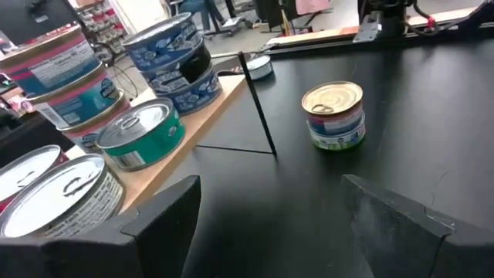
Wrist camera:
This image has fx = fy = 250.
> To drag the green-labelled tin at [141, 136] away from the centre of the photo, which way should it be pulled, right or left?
left
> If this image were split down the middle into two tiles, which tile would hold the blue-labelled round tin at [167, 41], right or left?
left
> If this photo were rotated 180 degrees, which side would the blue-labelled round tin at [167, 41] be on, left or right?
right
